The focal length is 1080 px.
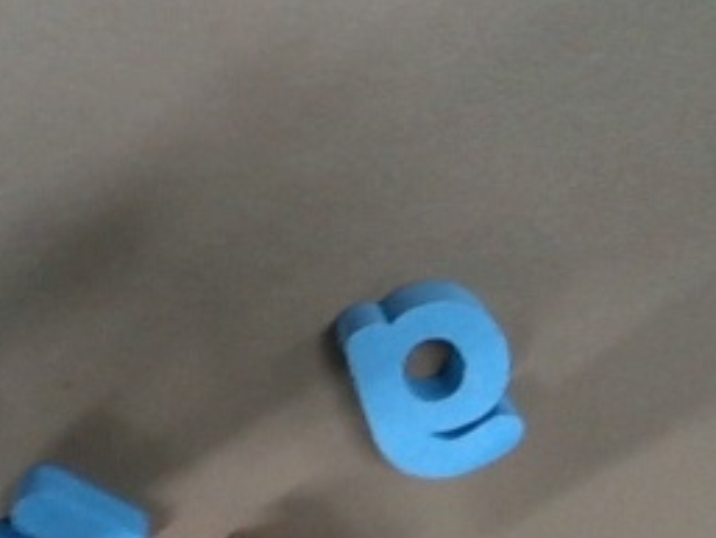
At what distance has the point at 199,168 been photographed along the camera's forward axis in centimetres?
15.5

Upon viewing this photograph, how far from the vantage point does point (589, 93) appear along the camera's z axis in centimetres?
16.3

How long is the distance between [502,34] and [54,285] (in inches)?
2.93

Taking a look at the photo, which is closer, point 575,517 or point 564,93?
point 564,93

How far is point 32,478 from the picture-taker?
0.169 metres

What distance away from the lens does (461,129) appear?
0.161 metres

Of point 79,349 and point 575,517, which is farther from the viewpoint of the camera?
point 575,517

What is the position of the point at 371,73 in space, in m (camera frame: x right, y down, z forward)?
(0.002, -0.027, 0.154)

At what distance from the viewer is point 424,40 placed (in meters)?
0.154

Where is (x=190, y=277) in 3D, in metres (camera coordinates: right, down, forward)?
(-0.025, 0.001, 0.162)

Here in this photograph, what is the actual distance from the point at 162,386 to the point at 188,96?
0.156ft

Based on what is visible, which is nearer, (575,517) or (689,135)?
(689,135)

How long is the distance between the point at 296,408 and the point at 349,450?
0.042ft

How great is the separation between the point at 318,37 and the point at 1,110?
0.045m

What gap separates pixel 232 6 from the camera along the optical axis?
146 millimetres

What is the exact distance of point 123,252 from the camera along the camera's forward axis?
158mm

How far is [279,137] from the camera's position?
156mm

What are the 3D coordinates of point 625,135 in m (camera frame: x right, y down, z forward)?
(0.039, -0.020, 0.167)

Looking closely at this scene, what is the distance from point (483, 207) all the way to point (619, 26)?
0.032 m

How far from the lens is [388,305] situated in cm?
16.8

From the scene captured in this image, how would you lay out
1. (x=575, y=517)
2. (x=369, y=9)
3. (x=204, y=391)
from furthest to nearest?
1. (x=575, y=517)
2. (x=204, y=391)
3. (x=369, y=9)

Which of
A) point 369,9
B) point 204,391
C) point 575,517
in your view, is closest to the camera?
point 369,9
